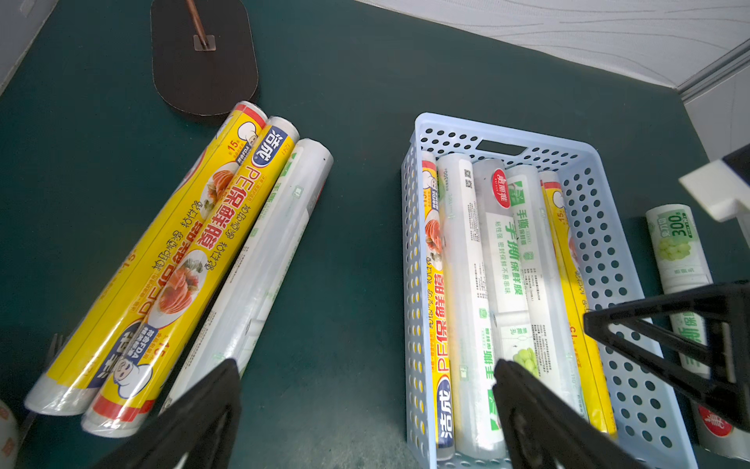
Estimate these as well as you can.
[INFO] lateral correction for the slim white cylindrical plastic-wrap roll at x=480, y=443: Right: 0.100 m.
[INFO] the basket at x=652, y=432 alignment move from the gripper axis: Right: 0.278 m; down: 0.199 m.
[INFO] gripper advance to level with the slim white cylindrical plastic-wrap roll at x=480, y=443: 0.067 m.
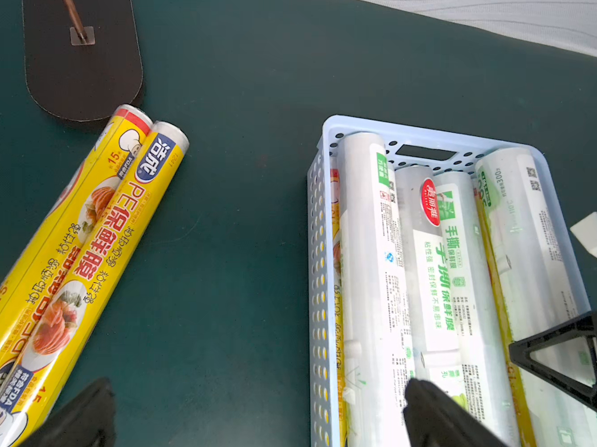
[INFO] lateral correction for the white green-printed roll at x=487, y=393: Right: 0.204 m.
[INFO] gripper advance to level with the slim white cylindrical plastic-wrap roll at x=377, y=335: 0.111 m.
